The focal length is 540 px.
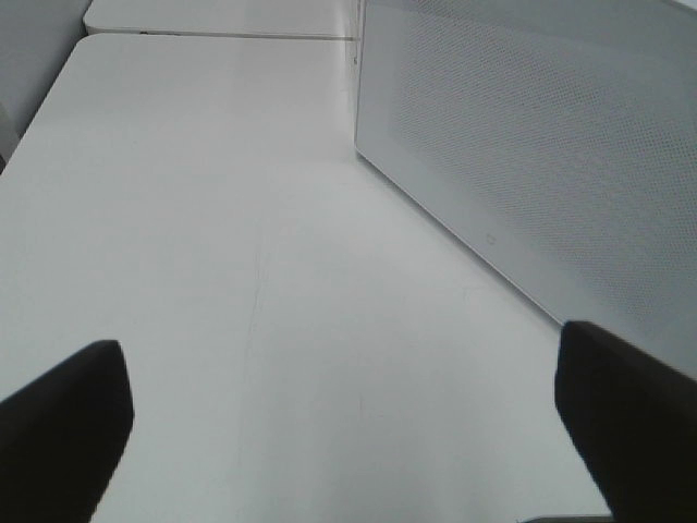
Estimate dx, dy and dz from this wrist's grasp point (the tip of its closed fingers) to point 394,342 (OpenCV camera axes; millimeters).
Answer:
(38, 51, 304)

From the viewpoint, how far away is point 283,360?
41.3 centimetres

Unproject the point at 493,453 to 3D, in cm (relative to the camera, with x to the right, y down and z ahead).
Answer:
(10.0, 14.7, 36.9)

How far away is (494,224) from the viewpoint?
440 millimetres

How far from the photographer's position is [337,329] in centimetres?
43.2

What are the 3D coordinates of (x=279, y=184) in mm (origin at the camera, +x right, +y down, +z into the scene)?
(-68, -54, 542)

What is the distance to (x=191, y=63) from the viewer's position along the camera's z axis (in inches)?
27.00

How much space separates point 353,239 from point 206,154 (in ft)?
0.64

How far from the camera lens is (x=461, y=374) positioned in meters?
0.41

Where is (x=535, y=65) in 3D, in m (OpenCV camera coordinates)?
(0.120, -0.109, 0.343)

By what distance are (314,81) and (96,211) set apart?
0.988 ft

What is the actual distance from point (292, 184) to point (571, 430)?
0.45 meters

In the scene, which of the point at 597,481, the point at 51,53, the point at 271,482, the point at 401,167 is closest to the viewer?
the point at 597,481

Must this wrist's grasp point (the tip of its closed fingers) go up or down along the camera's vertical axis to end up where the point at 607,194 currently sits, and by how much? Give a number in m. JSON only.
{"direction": "up", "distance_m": 0.059}

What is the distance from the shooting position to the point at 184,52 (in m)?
0.70

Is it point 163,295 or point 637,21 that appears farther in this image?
point 163,295

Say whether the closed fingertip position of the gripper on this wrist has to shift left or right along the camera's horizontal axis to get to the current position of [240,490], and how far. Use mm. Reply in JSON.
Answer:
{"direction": "left", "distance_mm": 69}

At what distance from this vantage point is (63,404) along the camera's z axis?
0.311 feet

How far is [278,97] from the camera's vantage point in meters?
0.64

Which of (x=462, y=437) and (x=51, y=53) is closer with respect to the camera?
(x=462, y=437)

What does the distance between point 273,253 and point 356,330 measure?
0.11m

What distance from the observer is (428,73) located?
1.392 feet

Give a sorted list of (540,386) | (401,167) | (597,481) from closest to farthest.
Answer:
1. (597,481)
2. (540,386)
3. (401,167)

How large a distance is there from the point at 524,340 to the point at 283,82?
1.380 ft

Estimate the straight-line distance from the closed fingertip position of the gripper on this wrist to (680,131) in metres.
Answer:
0.26

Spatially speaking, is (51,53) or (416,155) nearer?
(416,155)

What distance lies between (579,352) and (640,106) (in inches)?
9.45
